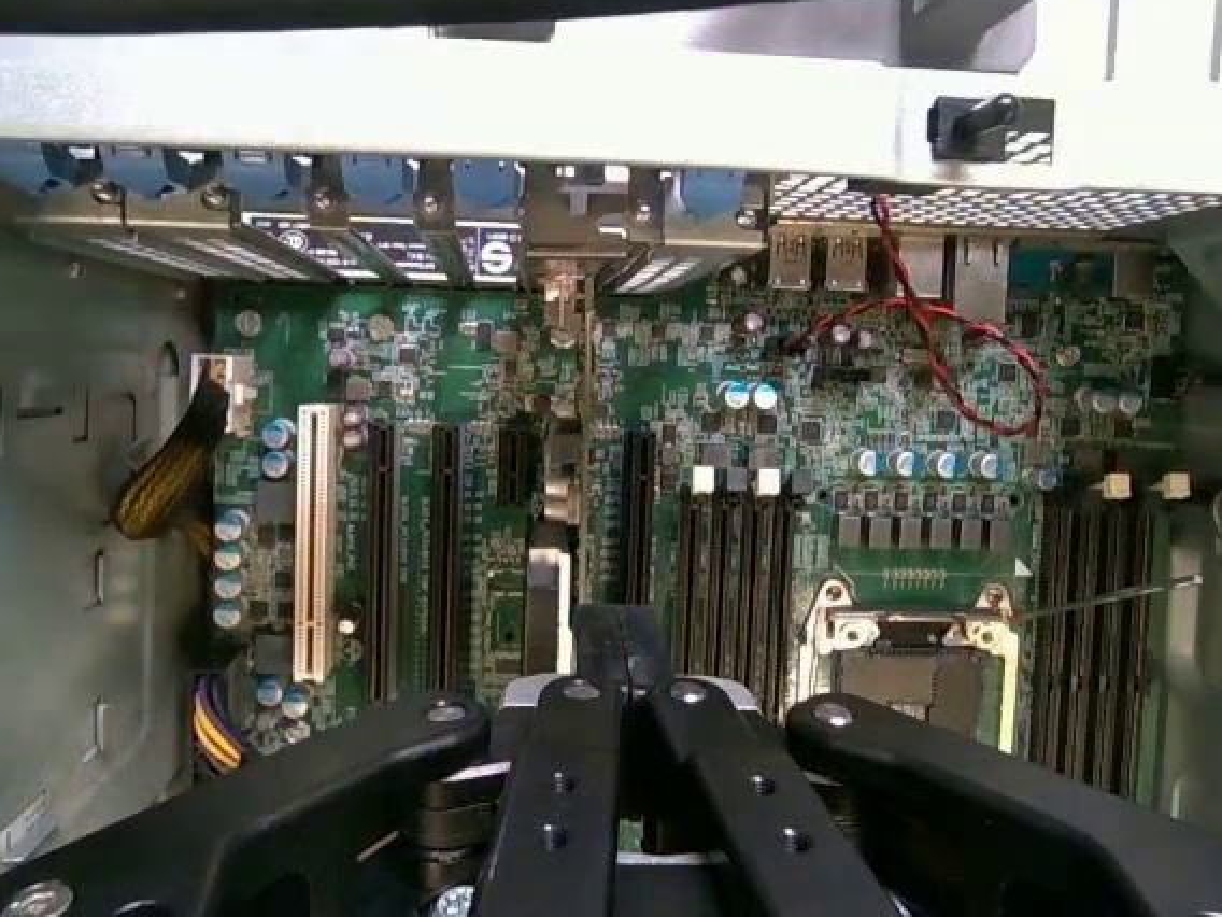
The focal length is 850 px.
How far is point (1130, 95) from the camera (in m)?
0.126
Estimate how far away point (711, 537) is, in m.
0.277
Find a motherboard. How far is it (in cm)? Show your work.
Position in the image: (820, 530)
Opposite edges: (215, 490), (1166, 524)
Apparent span = √((1166 - 215)² + (524 - 490)²) = 952 px
Actual span ≈ 31.7 cm
Depth = focal length × actual span / apparent span = 850 × 31.7 / 952 = 28.3 cm
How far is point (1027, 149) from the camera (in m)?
0.126
